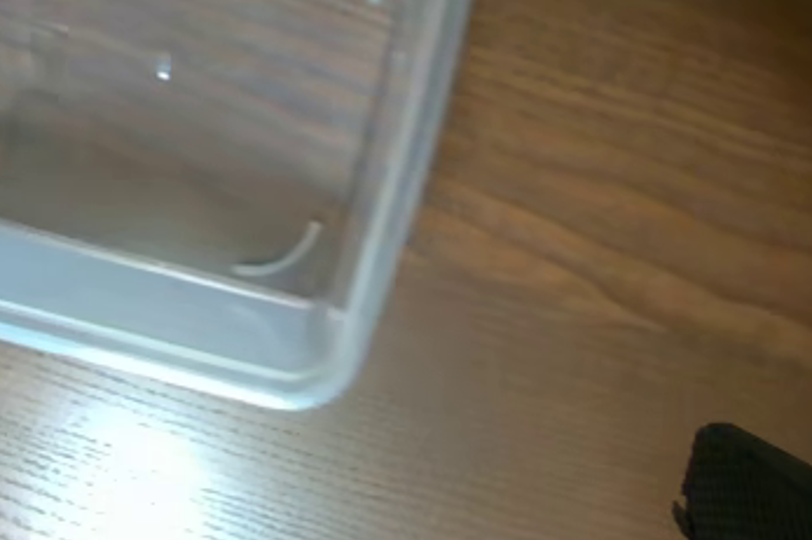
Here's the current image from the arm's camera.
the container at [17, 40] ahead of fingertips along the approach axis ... 238mm
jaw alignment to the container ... left: 123mm, up: 5mm
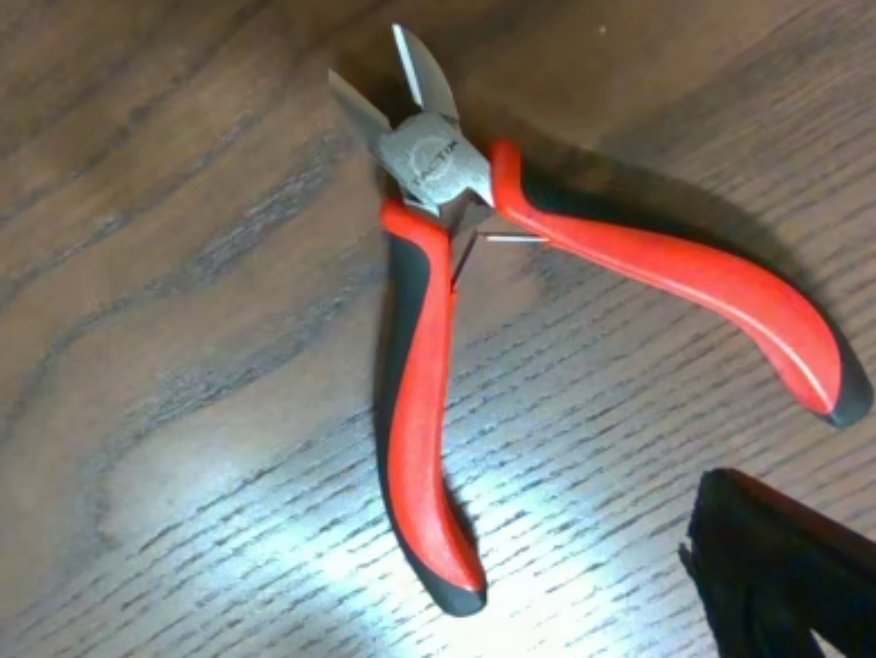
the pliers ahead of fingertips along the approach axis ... 38mm
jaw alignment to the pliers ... right: 55mm, up: 22mm
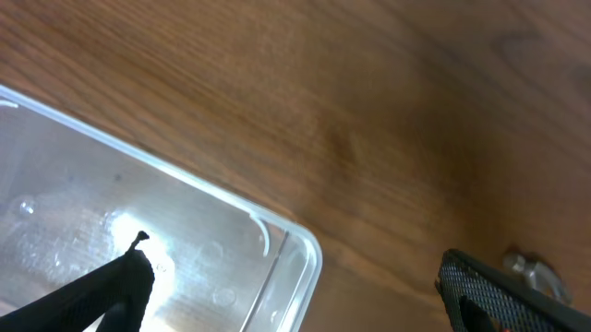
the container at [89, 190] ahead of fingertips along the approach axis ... 147mm
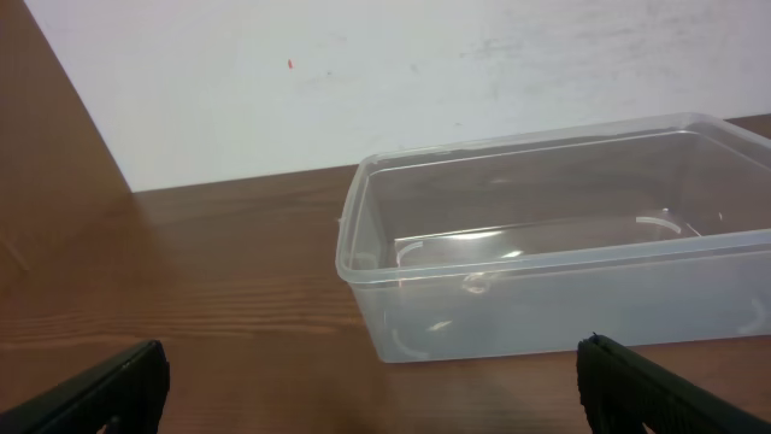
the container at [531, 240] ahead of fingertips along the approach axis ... 271mm
